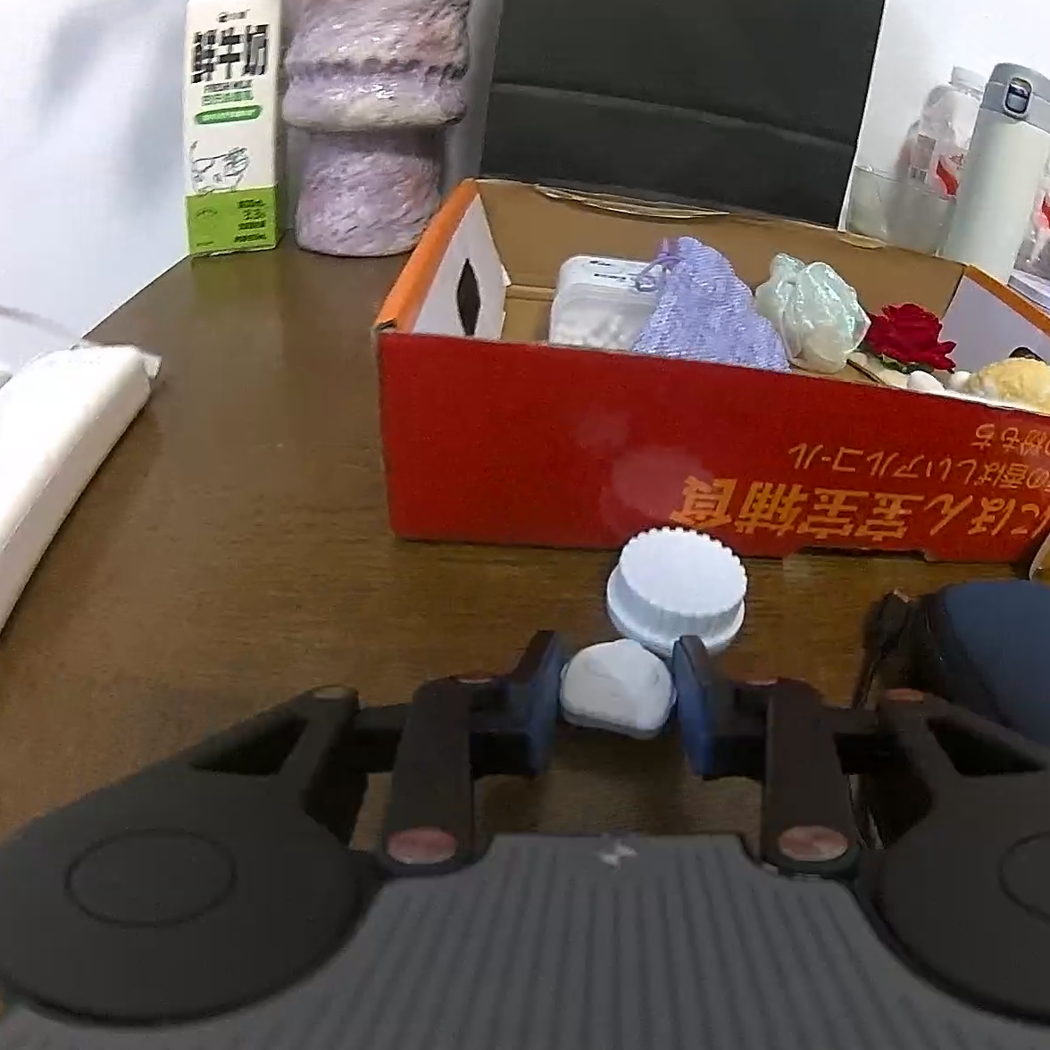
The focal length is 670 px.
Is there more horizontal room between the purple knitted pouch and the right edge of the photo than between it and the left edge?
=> No.
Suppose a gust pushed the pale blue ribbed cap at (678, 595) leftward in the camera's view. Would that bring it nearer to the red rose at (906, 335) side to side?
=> No.
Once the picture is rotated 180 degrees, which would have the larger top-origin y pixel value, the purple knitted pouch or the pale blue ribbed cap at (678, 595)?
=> The purple knitted pouch.
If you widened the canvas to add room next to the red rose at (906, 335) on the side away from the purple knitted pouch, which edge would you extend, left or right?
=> Right.
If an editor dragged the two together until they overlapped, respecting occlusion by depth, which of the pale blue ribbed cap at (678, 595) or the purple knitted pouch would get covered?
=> The purple knitted pouch.
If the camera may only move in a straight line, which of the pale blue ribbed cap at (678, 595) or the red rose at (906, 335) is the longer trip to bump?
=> The red rose.
